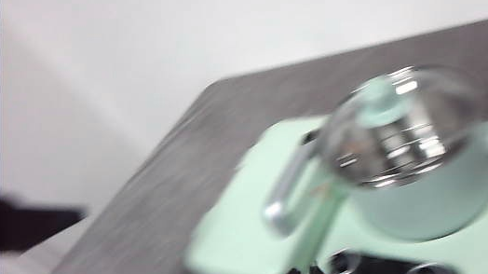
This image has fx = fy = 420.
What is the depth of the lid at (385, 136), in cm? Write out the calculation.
Actual span ~ 14.7 cm
Edge pixels: (337, 174), (465, 75)
Apparent span = sqrt((465 - 337)**2 + (174 - 75)**2) = 162 px
Depth = focal length * actual span / apparent span = 420 * 14.7 / 162 = 38.1 cm
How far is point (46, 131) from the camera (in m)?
1.272
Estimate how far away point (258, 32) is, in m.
0.929
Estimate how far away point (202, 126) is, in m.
0.977
